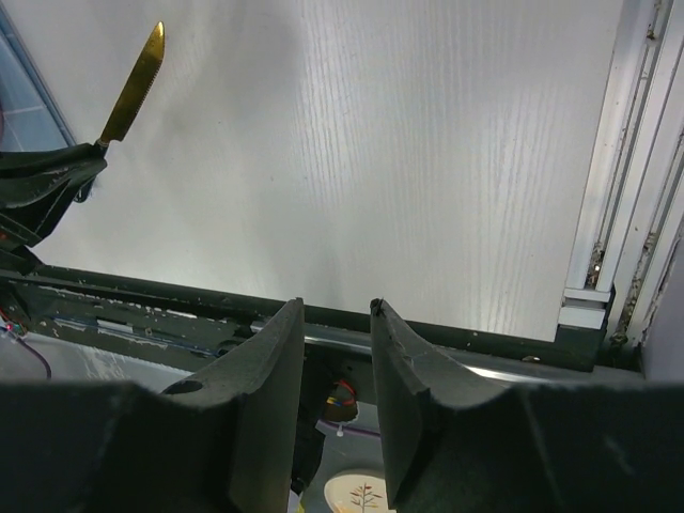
Measured left/right from the fingertips, the knife @ (x=148, y=64) sits 12.9 cm left.
The along-axis distance from the fingertips to the knife @ (x=148, y=64) works out to 19.8 cm.
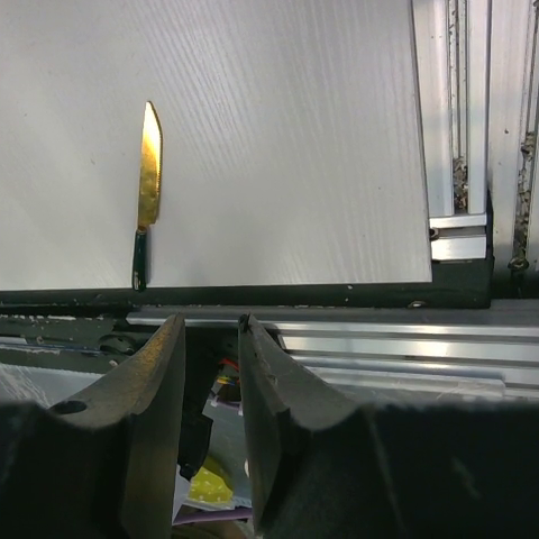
Measured left/right from the fingertips, the knife @ (x=151, y=167) sits 4.6 cm left.
The along-axis distance from the fingertips to the dark green handle @ (x=140, y=238) works out to 18.1 cm.
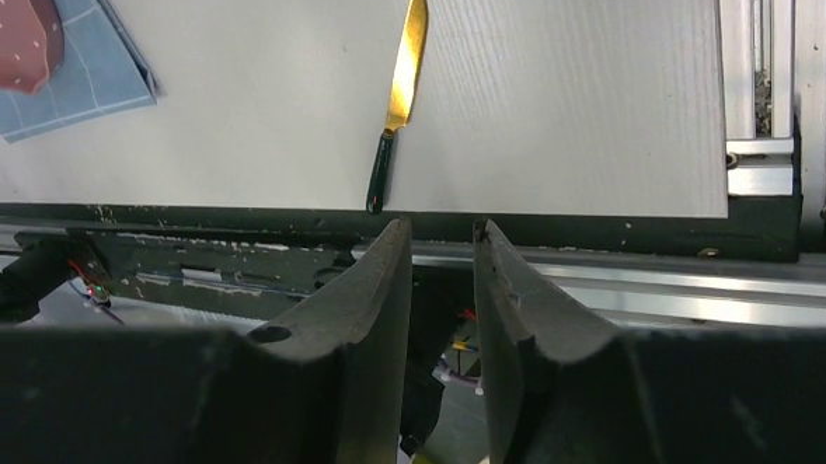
Measured left/right from the fingertips, the dark green handle @ (x=384, y=149) sits 4.5 cm left.
The along-axis distance from the fingertips to the dark green handle @ (x=384, y=149) works out to 18.5 cm.
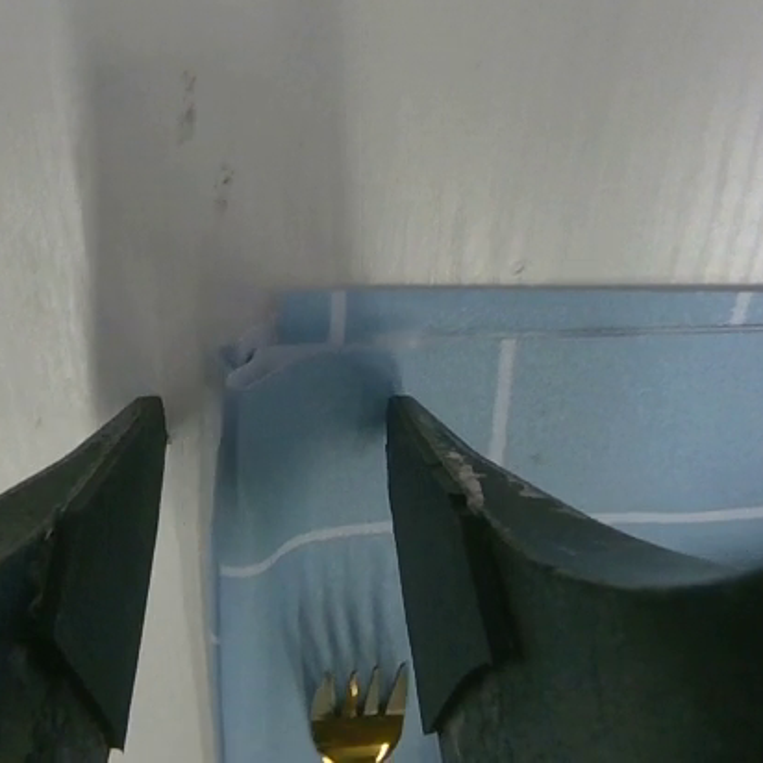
Measured left/right from the fingertips, the shiny gold fork @ (x=352, y=734) sits 2.0 cm right.
